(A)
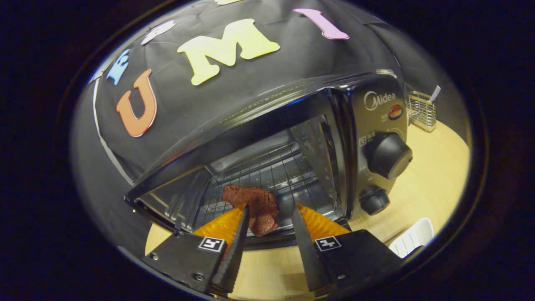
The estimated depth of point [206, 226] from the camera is 3.5 inches.
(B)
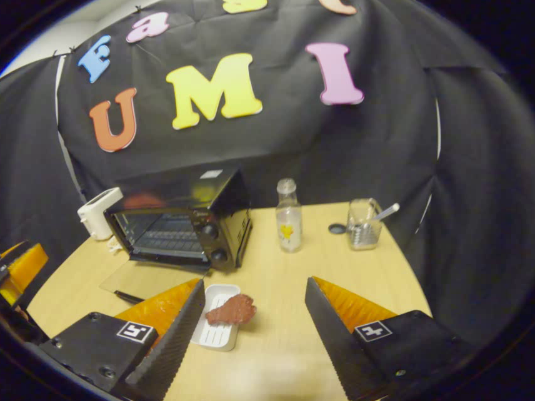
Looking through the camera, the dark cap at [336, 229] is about 21.4 inches away.
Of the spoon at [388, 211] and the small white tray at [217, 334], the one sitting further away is the spoon.
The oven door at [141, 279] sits 16.1 inches from the camera.
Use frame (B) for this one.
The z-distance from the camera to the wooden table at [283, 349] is 9.4 inches.
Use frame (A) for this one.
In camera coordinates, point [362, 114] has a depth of 2.3 inches.
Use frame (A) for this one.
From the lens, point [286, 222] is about 6.6 inches away.
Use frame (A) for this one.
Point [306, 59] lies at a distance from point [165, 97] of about 20.5 inches.
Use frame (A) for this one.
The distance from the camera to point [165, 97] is 13.2 inches.
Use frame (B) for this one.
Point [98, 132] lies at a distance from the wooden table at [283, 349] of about 42.4 inches.
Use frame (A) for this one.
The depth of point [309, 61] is 13.2 inches.
